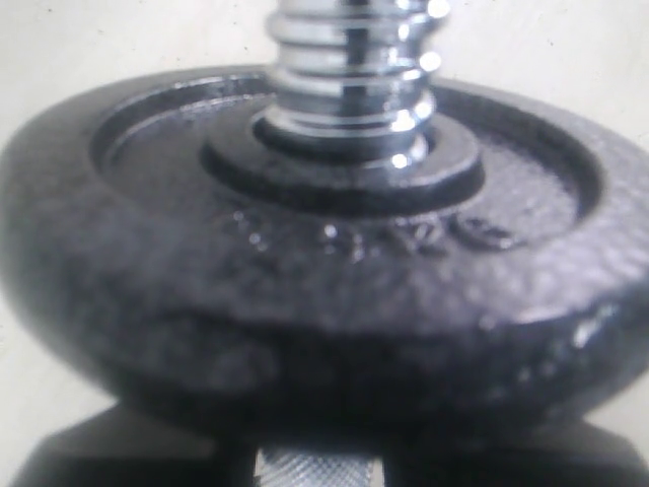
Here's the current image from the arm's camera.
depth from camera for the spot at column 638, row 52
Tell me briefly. Close to 23.2 cm.
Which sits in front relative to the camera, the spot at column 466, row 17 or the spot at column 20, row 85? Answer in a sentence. The spot at column 20, row 85 is in front.
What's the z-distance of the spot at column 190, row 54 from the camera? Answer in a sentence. Its depth is about 19.9 cm.
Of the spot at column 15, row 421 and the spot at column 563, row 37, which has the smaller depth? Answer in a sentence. That's the spot at column 15, row 421.
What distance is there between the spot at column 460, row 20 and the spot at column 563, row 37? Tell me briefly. Around 4.9 cm.
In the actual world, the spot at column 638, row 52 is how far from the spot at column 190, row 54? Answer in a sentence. I'd say 20.1 cm.
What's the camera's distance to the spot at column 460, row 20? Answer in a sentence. The depth is 22.0 cm.
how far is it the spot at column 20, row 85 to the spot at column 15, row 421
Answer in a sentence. They're about 12.4 cm apart.
